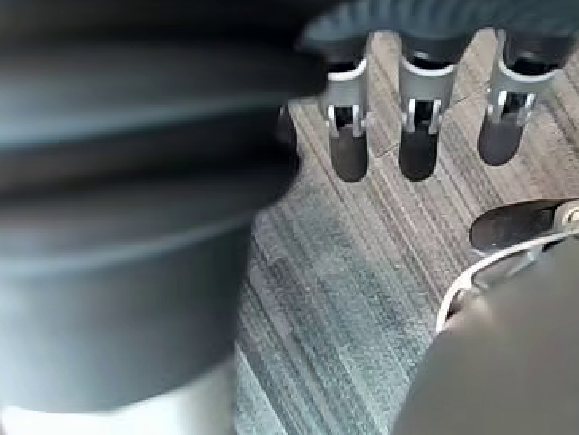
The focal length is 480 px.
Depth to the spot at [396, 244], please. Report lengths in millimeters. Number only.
556

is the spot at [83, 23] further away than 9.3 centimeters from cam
Nope

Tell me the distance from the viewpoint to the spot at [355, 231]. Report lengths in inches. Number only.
22.5

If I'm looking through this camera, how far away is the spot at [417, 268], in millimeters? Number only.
547

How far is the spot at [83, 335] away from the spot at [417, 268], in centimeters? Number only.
51.6

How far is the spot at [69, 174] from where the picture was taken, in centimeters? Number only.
5.7

